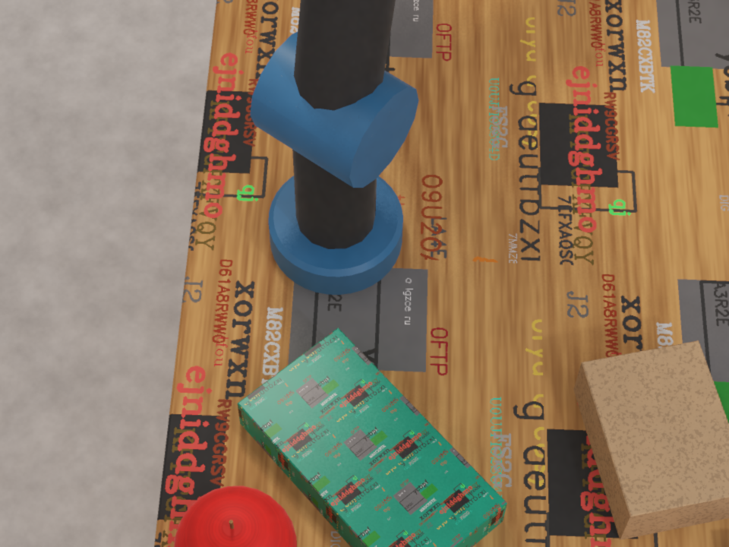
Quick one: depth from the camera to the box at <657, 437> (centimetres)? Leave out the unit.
104.3
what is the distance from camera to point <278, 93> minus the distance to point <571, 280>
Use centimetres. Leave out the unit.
-15.8
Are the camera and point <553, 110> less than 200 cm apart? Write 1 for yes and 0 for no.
1
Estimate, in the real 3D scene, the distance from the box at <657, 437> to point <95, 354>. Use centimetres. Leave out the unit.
123.9
